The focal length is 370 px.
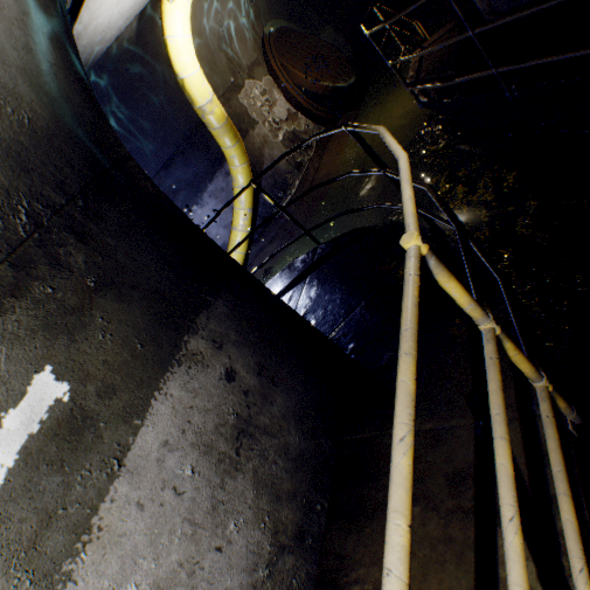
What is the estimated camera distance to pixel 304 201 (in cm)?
867

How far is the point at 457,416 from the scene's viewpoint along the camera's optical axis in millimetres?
2167

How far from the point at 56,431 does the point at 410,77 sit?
738 centimetres

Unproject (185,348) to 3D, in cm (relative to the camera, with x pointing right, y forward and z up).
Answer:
(-62, 209, -30)

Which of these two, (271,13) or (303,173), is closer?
(303,173)

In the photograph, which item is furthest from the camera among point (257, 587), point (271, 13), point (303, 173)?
point (271, 13)

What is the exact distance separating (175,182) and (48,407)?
6919mm

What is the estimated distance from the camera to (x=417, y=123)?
304 inches

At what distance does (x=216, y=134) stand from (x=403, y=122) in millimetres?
4335

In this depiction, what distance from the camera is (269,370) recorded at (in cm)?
250

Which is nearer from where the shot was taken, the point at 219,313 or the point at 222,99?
the point at 219,313

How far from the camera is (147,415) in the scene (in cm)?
184

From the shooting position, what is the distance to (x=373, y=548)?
207cm

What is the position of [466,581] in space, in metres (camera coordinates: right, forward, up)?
(0.74, 1.69, -1.24)

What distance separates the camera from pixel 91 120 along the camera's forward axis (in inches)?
85.0

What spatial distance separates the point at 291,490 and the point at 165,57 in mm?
7309

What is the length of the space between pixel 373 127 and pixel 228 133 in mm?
5018

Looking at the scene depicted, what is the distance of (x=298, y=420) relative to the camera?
2510 mm

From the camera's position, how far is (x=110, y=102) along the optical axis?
20.3ft

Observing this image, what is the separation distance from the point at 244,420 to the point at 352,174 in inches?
99.1

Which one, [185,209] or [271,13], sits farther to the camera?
[271,13]

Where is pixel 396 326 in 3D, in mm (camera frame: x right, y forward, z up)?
(794, 2975, -241)

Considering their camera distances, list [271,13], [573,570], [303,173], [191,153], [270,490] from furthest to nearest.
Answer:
[271,13] > [303,173] > [191,153] > [270,490] > [573,570]
